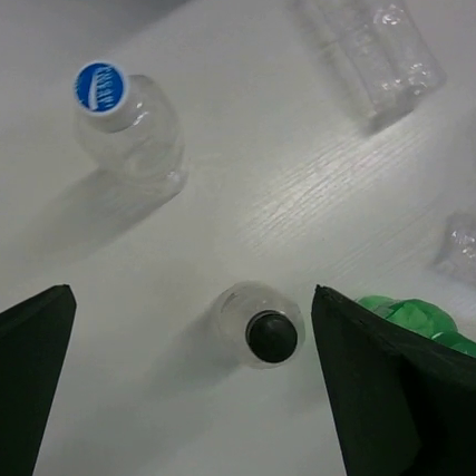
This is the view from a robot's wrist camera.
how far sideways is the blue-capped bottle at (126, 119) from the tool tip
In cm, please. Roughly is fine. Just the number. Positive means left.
+3
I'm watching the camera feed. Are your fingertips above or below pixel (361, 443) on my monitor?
above
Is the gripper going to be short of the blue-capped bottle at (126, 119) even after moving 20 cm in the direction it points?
no
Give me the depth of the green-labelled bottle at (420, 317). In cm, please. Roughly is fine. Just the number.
31
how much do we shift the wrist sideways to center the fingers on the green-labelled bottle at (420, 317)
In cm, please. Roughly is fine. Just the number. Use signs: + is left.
-16
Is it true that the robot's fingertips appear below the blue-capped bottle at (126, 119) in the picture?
yes
